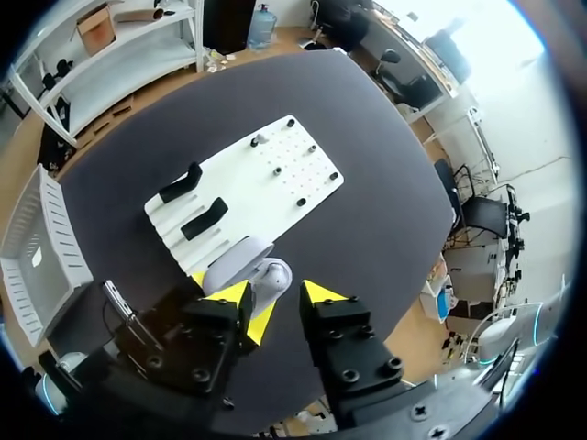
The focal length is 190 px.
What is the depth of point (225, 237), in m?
0.261
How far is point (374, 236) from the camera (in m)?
0.339
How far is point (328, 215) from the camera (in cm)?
31.7
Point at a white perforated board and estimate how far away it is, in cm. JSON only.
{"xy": [261, 199], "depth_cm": 28.5}
